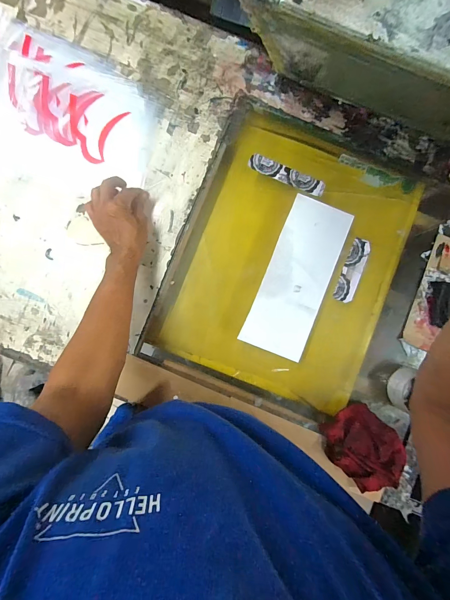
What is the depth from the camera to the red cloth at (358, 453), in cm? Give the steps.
Opposite edges: (328, 417), (396, 488)
Physical span across the line of sight ~ 17.9 cm
Span in the image = sqrt((396 - 328)**2 + (488 - 417)**2) = 98 px
Focal length ~ 290 px
Distance from the camera = focal length * physical span / span in the image = 290 * 17.9 / 98 = 53.0 cm
